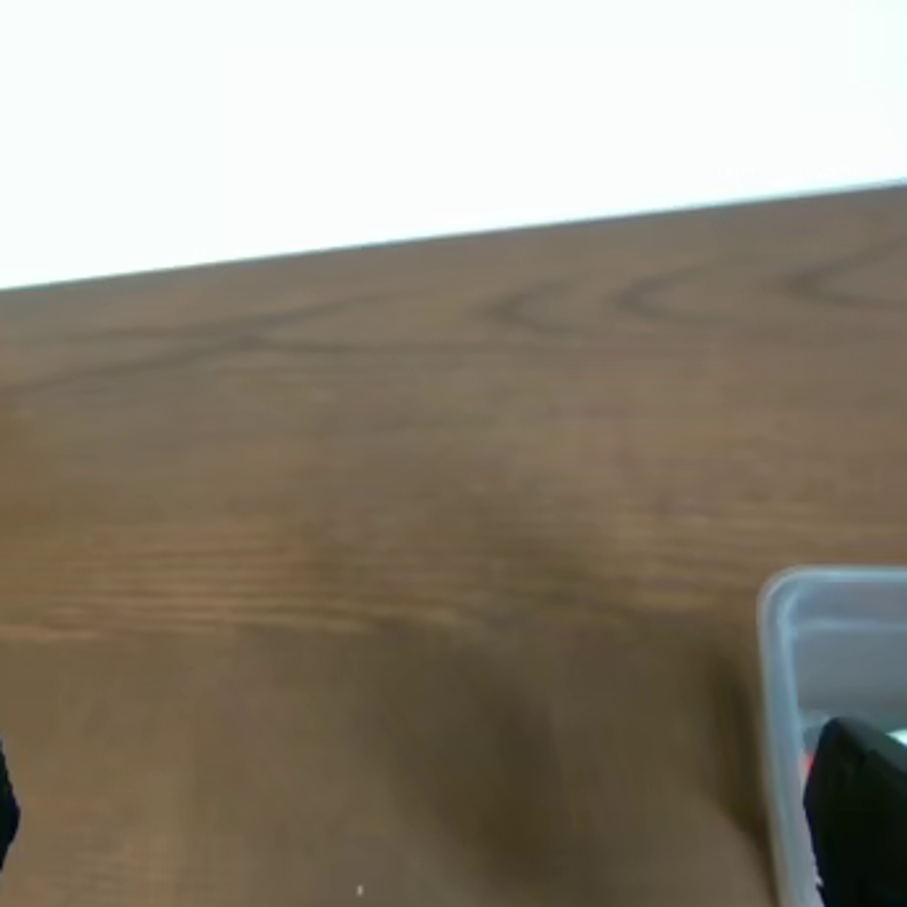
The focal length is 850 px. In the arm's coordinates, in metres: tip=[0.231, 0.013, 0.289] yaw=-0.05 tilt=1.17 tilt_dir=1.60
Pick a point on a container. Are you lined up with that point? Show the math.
Container: at (897, 645)
Spot straight below the gripper: below the picture
Error right in the picture: about 0.165 m
Error up in the picture: about 0.131 m
Picture right, in the arm's axes = (cos(yaw), sin(yaw)) = (cos(-0.05), sin(-0.05)) = (0.999, -0.050)
Picture up, in the arm's axes = (-sin(yaw), cos(yaw)) = (0.050, 0.999)
Move = error right * picture right + error up * picture up = 0.165 * (0.999, -0.050) + 0.131 * (0.050, 0.999) = (0.171, 0.123) m
New position = tip + move = (0.231, 0.013) + (0.171, 0.123) = (0.402, 0.136) m
Distance to move = sqrt(0.171^2 + 0.123^2) = 0.211 m
Lined up (within 0.02 m)? 0.211 >= 0.02, so no
